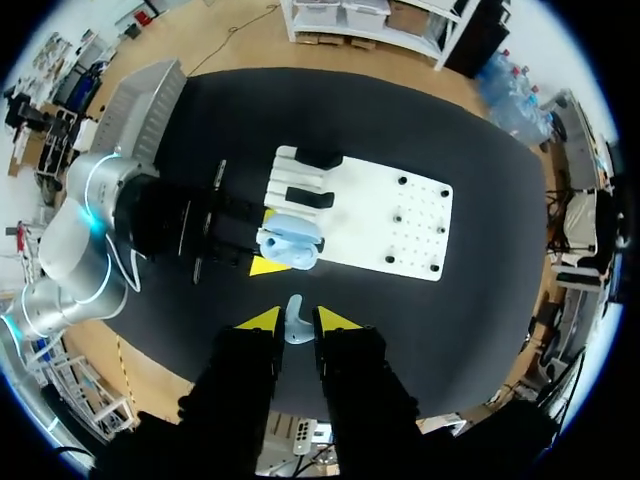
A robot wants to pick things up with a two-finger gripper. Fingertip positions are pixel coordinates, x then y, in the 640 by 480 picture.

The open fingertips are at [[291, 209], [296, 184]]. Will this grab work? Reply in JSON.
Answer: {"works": true}

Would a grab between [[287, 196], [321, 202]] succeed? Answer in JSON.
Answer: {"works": false, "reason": "finger_hits_object"}

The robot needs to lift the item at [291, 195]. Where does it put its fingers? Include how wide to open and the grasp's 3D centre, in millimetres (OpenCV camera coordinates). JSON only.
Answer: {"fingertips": [[307, 214], [313, 186]], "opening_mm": 41, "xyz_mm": [4, -47, 295]}

